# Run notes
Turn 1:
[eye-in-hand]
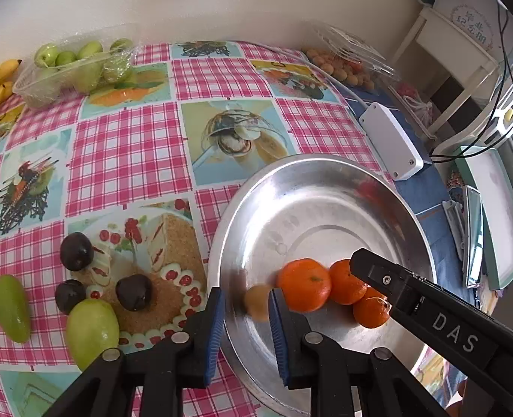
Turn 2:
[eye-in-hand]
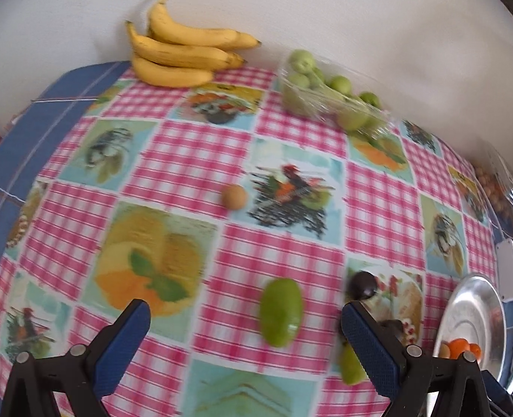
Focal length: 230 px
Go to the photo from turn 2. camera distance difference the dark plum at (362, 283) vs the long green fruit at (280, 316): 3.0 centimetres
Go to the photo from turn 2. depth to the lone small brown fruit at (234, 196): 21.6 centimetres
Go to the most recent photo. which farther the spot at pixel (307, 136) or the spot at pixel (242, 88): the spot at pixel (242, 88)
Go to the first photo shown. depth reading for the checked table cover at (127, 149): 19.8 centimetres
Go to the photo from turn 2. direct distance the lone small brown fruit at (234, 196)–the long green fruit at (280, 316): 11.6 centimetres
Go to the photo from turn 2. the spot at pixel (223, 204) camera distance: 21.9 centimetres
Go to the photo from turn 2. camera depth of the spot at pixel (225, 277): 19.6 centimetres
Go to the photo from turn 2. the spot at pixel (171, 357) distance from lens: 15.5 centimetres
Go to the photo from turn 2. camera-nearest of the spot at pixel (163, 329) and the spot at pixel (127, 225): the spot at pixel (163, 329)
